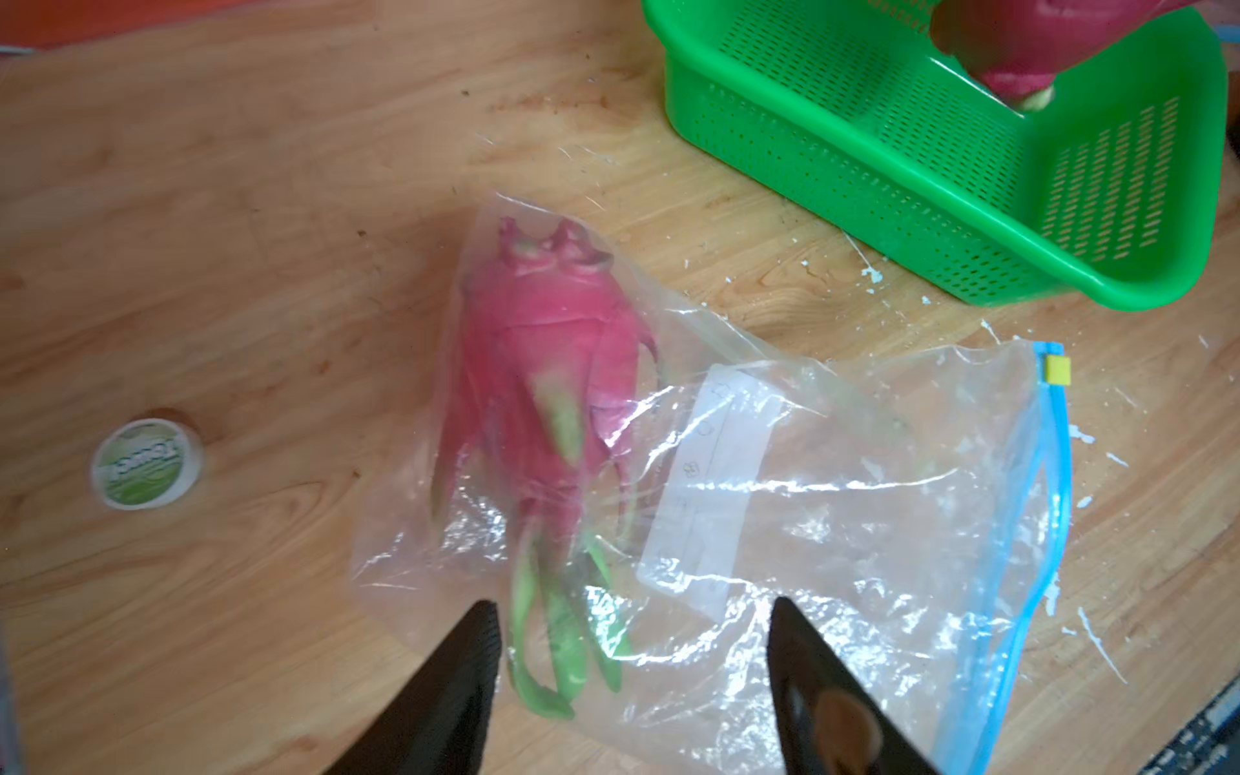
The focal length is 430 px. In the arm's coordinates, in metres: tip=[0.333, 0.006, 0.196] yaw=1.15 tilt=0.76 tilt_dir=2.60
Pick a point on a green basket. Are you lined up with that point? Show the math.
Green basket: at (1091, 219)
Going straight down, the gripper lands at: (594, 549)
Offset right in the picture ~ 0.356 m
Offset up in the picture ~ 0.212 m
Picture right, in the arm's axes = (cos(yaw), sin(yaw)) = (cos(1.15), sin(1.15)) = (0.408, 0.913)
Picture up, in the arm's axes = (-sin(yaw), cos(yaw)) = (-0.913, 0.408)
Move = offset right * picture right + offset up * picture up = 0.356 * (0.408, 0.913) + 0.212 * (-0.913, 0.408) = (-0.048, 0.412) m
Target = tip + move = (0.333, 0.006) + (-0.048, 0.412) = (0.285, 0.418) m
Length of the move = sqrt((-0.048)**2 + 0.412**2) = 0.415 m
Lined up (within 0.02 m)? 0.415 >= 0.02, so no
